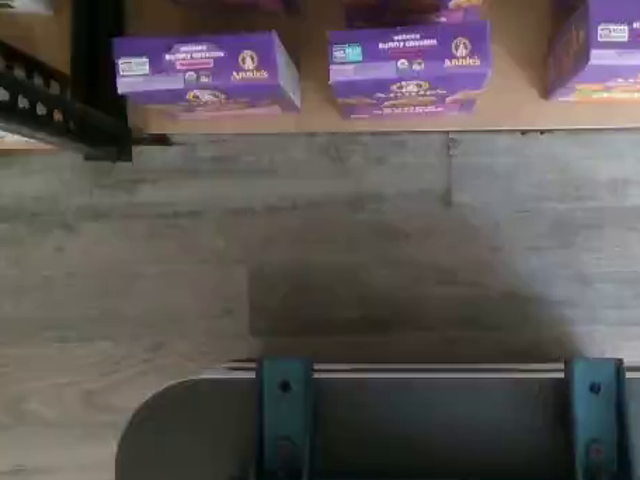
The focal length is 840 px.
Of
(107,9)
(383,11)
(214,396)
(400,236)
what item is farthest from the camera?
(400,236)

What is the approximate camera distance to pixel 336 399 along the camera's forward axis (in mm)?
665

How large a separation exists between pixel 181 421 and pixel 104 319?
1.237 ft

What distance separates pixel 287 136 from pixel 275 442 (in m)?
0.449

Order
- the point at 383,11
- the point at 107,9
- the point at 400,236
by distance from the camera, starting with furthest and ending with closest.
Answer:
the point at 400,236, the point at 107,9, the point at 383,11

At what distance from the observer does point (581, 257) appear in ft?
3.147

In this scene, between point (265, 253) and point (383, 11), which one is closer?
point (383, 11)

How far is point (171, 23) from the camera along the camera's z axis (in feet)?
3.087

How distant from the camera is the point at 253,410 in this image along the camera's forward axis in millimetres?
667

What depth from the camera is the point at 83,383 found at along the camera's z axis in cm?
101.8

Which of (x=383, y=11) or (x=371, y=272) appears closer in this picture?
(x=383, y=11)

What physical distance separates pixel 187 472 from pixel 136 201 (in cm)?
42.6

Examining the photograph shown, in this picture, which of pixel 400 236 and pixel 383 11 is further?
pixel 400 236

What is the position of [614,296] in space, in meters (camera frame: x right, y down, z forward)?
(0.339, 0.065, 0.956)

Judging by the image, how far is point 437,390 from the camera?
0.658 metres

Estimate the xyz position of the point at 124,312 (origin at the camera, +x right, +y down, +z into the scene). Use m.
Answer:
(-0.229, 0.085, 1.013)

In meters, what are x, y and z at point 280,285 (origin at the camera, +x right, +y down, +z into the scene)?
(-0.047, 0.053, 0.994)

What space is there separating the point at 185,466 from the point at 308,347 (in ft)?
1.108

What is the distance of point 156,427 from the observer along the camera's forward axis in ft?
2.204

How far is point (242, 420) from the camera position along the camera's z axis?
66.7 centimetres

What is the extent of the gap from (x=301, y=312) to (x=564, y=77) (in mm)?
402

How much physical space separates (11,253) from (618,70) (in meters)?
0.709

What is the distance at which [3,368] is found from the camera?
3.372 feet
